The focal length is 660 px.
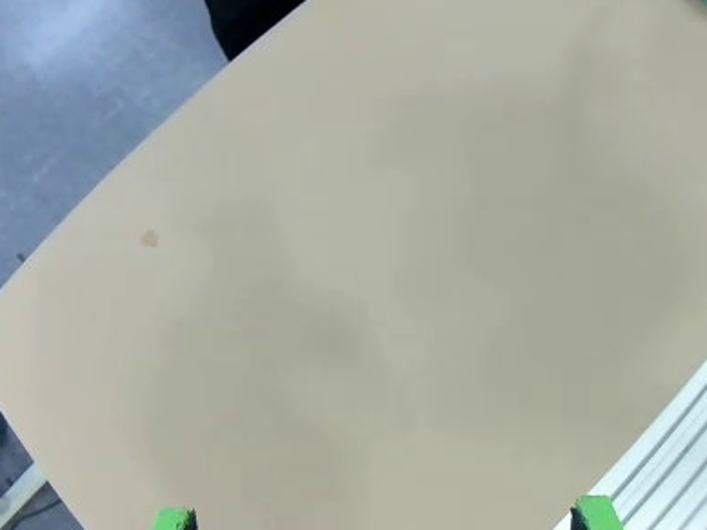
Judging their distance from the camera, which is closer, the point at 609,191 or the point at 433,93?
the point at 609,191

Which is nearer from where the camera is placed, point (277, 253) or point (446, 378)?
point (446, 378)

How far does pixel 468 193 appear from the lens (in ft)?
2.166

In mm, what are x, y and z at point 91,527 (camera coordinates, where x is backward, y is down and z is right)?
(-608, 264, -275)

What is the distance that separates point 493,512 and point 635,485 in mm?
227

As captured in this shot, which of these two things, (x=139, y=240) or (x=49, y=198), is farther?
(x=49, y=198)

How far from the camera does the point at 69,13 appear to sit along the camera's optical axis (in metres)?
1.971

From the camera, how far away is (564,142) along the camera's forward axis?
66.4 cm

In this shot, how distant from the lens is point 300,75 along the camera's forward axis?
0.727m

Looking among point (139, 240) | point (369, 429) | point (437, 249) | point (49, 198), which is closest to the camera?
point (369, 429)

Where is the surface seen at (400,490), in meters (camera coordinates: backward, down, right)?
(-0.585, 0.209, 0.043)

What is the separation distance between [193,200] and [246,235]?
2.98 inches

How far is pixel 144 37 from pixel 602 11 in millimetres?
1555

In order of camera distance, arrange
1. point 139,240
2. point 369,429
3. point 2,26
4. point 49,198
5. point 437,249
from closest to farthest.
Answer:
point 369,429 < point 437,249 < point 139,240 < point 49,198 < point 2,26

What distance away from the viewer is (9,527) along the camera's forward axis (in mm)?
1511

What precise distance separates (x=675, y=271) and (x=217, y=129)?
511mm

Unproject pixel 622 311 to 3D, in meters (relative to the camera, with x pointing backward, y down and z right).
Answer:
(-0.606, 0.041, 0.262)

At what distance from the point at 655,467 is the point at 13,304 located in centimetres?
76.7

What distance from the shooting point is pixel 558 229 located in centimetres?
63.7

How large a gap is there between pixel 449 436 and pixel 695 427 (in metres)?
0.330

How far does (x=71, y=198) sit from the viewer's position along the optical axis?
175.8 cm

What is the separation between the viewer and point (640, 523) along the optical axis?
2.187 feet

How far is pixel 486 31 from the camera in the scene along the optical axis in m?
0.715
